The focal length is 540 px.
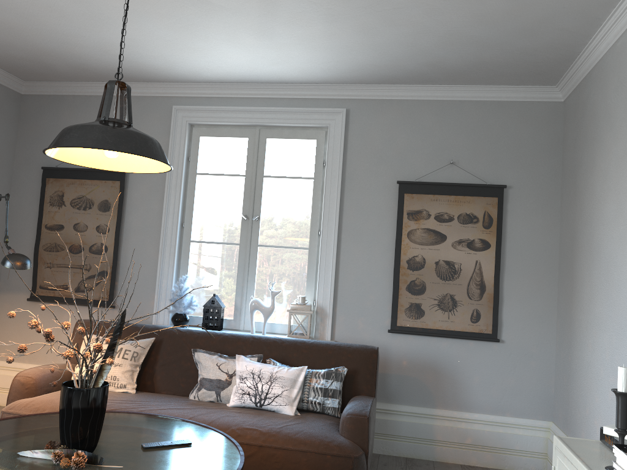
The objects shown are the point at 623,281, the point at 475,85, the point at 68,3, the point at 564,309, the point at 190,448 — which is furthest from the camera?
the point at 475,85

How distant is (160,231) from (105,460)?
2.53m

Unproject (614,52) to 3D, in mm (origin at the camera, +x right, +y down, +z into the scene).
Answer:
(1669, -991, 3011)

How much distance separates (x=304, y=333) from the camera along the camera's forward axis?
13.0ft

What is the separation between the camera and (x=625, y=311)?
2.66m

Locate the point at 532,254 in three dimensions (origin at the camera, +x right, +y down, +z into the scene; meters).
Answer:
(1.58, 0.16, 3.92)

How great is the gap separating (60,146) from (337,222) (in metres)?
2.42

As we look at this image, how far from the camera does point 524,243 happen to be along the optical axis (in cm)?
394

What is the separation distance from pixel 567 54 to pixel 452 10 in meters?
0.96

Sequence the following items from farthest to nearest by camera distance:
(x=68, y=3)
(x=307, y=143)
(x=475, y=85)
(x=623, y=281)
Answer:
(x=307, y=143), (x=475, y=85), (x=68, y=3), (x=623, y=281)

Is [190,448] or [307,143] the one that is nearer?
[190,448]

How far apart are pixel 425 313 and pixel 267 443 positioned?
1.66m

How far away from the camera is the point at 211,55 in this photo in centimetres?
382

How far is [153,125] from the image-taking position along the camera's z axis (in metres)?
4.52

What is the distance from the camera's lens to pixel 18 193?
4678 millimetres

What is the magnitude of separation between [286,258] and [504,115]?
1.97m

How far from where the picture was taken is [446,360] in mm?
3955

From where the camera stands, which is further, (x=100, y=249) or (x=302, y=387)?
(x=100, y=249)

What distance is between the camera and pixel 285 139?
14.3 ft

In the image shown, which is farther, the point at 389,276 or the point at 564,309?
the point at 389,276

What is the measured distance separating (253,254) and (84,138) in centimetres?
238

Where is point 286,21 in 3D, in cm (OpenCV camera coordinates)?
(-16, -124, 322)

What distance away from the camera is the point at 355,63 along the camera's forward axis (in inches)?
149
